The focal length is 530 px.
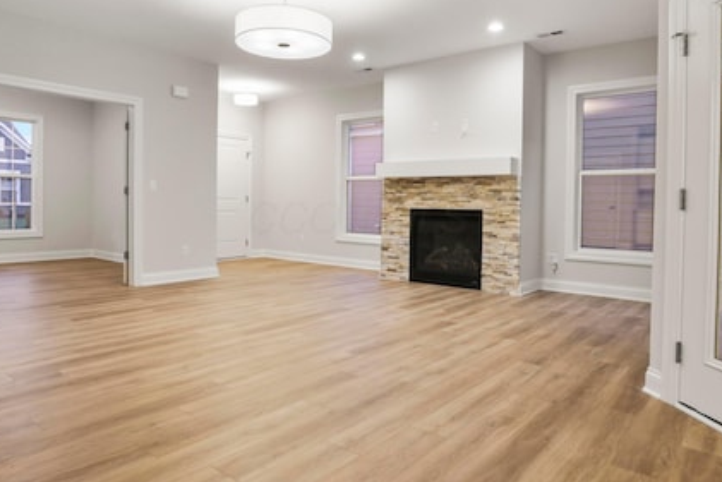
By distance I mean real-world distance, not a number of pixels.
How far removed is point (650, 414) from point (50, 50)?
5842 millimetres

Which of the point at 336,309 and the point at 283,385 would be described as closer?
the point at 283,385

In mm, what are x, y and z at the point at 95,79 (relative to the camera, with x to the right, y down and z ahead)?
(-2835, -1724, 5532)

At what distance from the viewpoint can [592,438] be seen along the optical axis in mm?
2283

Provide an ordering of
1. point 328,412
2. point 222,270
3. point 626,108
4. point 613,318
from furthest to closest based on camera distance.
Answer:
point 222,270 > point 626,108 > point 613,318 > point 328,412

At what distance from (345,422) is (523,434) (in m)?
0.77

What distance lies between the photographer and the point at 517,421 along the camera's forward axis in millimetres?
2447

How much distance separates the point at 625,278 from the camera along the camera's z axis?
18.7 ft

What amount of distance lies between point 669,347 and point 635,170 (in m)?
3.54

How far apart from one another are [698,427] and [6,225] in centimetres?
906

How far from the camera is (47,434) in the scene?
2.23 metres

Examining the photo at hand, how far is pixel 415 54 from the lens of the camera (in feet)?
20.0

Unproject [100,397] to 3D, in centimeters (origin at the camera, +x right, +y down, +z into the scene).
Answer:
(-130, 77, 266)

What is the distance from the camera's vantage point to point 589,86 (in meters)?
5.82

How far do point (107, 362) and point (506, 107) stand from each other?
180 inches

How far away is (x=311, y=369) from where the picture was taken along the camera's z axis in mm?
3129

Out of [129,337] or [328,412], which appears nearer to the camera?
[328,412]

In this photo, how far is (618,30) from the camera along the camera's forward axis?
5194 mm

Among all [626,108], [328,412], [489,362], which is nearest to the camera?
[328,412]

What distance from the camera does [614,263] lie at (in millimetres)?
5754

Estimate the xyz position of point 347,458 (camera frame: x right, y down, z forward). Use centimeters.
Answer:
(-5, 83, 206)

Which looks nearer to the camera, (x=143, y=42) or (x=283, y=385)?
(x=283, y=385)

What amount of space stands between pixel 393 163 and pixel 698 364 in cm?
448
